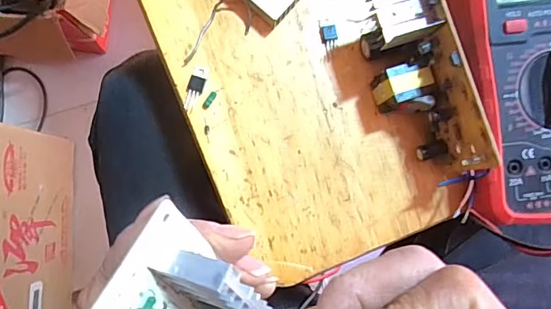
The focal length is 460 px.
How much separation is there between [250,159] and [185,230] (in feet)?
0.450

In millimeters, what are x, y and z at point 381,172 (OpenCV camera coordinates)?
(69, 12, 300)

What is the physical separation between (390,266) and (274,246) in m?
0.130

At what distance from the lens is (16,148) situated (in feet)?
2.000

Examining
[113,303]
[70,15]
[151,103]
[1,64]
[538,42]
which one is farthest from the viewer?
[1,64]

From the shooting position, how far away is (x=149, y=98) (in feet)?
1.129

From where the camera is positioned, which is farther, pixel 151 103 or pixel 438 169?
pixel 151 103

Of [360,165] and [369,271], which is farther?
[360,165]

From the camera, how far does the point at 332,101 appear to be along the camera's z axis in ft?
0.993

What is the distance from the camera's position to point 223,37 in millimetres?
303

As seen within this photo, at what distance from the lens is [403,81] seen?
0.890ft

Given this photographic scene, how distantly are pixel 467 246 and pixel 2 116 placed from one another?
79.9cm

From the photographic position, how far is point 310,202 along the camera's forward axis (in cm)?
29.7

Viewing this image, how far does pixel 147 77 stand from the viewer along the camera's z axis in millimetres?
351

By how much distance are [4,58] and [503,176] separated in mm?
852

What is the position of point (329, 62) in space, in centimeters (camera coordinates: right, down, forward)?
(3.6, -6.0, 30.4)

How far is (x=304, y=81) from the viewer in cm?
30.3

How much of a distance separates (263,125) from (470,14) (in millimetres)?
139

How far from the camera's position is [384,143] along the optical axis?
30.2 cm

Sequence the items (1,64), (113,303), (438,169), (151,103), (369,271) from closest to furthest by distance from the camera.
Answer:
(113,303) < (369,271) < (438,169) < (151,103) < (1,64)

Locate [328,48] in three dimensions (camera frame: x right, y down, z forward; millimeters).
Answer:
(35, -70, 304)

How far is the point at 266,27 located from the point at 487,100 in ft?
0.470

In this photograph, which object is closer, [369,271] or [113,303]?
[113,303]
